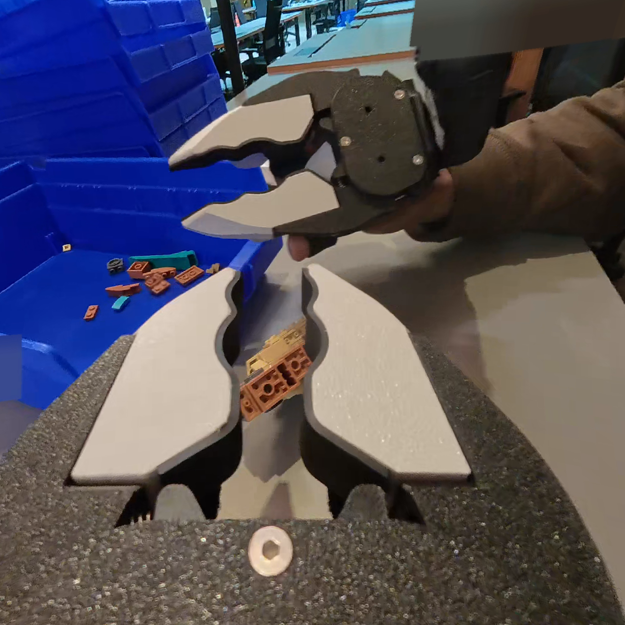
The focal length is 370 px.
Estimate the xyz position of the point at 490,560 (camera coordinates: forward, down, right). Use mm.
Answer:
(56, 35, 24)

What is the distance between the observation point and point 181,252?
35.1 centimetres

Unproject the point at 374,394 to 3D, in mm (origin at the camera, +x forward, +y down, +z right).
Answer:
(80, 17, 12)

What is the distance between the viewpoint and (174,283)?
0.34m

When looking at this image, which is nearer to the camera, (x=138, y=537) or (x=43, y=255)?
(x=138, y=537)

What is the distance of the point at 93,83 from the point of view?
1.028ft

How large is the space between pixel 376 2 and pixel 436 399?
18.937 ft

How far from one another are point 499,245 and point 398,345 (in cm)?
30.3

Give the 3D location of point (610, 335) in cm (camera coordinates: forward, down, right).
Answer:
(26.6, 1.4, 19.2)

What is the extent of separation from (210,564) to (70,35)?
16.23 inches

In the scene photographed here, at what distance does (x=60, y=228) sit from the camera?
0.40 metres

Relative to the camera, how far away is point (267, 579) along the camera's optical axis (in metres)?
0.05

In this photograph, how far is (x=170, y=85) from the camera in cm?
37.2

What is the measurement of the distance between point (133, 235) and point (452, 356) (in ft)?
1.05

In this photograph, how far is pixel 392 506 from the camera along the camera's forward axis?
0.07 metres

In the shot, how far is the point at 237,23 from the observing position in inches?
177.03

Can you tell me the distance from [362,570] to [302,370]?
0.472ft

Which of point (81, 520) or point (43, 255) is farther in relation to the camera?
point (43, 255)

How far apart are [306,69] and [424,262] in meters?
1.60

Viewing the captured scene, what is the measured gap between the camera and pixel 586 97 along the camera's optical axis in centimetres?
29.9
